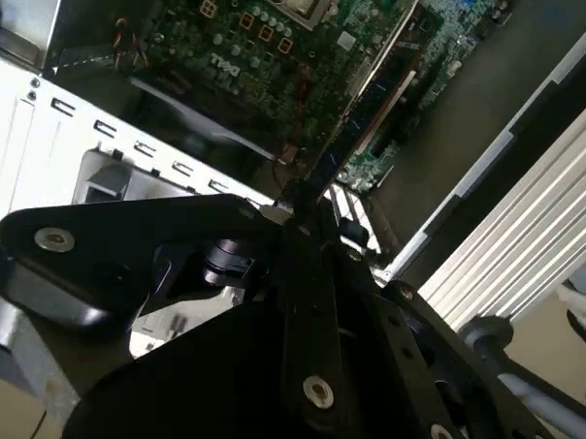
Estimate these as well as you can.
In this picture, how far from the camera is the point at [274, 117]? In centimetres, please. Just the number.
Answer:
36.1
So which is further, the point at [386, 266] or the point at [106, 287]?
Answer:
point at [386, 266]
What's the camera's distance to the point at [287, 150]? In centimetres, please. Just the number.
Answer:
34.8
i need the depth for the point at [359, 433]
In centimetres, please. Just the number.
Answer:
6.5
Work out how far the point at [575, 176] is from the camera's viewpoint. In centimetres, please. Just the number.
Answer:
40.8
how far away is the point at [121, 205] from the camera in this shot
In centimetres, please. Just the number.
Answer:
8.7
